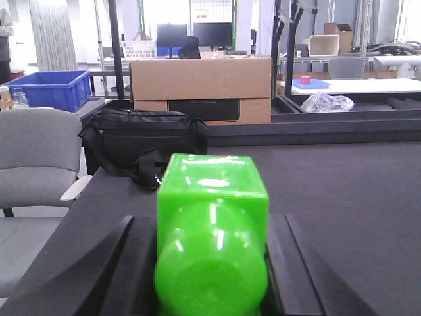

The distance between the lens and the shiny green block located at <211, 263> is 7.5 centimeters.
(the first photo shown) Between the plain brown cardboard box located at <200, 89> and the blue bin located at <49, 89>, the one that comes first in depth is the plain brown cardboard box.
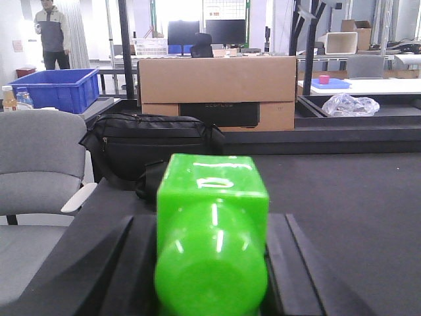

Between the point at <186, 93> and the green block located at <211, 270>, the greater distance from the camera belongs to the point at <186, 93>.
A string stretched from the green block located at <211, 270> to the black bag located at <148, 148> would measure 74.6 centimeters.
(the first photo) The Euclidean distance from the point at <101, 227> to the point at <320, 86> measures 203.8 centimeters.
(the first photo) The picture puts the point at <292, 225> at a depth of 9.9 centimeters.
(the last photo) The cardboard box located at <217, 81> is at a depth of 92.6 centimeters.
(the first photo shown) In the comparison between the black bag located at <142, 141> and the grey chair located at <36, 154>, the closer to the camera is the black bag.
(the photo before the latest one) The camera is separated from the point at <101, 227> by 65.1 centimeters.
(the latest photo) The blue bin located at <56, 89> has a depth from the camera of 148.5 centimeters.
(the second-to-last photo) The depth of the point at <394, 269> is 51.5 centimeters.
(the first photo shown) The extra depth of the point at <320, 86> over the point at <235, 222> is 223.0 centimeters.
